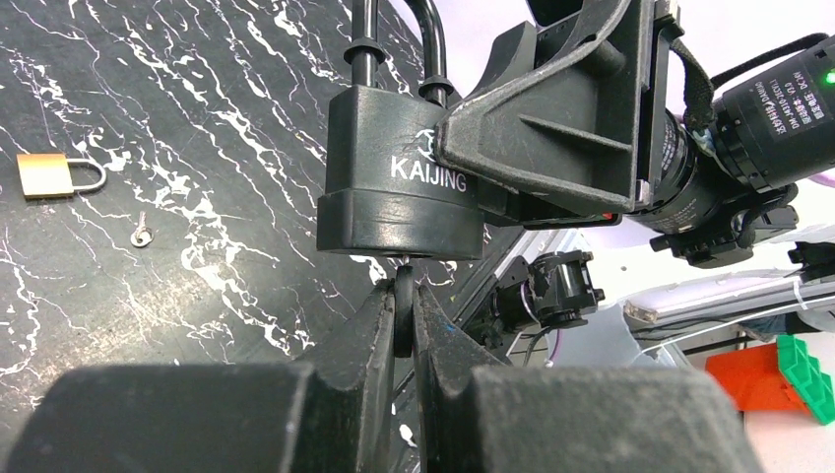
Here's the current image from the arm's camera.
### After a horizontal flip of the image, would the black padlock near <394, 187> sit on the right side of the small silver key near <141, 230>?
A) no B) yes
A) no

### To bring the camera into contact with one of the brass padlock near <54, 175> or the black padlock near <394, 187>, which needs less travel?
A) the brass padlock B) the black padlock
B) the black padlock

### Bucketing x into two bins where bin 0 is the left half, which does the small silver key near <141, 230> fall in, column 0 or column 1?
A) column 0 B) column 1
A) column 0

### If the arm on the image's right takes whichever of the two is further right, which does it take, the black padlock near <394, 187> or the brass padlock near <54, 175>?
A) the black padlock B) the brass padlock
A) the black padlock

